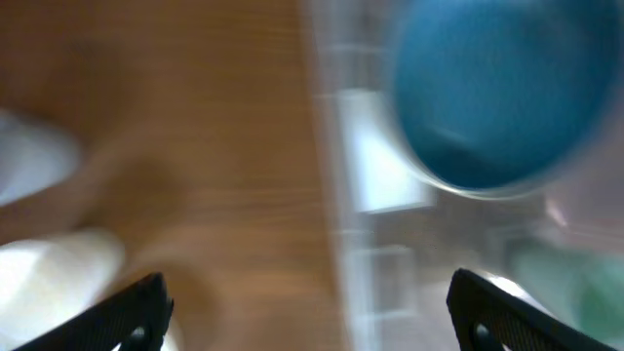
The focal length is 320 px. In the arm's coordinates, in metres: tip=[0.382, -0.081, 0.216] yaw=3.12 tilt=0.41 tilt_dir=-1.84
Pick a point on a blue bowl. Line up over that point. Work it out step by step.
Blue bowl: pixel (505, 64)
Going straight down, the gripper lands at: (287, 196)
Gap right in the picture ≈ 0.201 m
Gap up in the picture ≈ 0.129 m
Picture right, in the arm's axes = (cos(yaw), sin(yaw)) = (cos(3.12), sin(3.12)) = (-1.000, 0.022)
Picture up, in the arm's axes = (-sin(yaw), cos(yaw)) = (-0.022, -1.000)
Move = gap right × picture right + gap up × picture up = 0.201 × (-1.000, 0.022) + 0.129 × (-0.022, -1.000) = (-0.204, -0.125) m
New position = tip + move = (0.382, -0.081) + (-0.204, -0.125) = (0.178, -0.206) m
Length of the move = √((-0.204)² + (-0.125)²) = 0.239 m
Lined up before moving (within 0.02 m)? 0.239 ≥ 0.02, so no
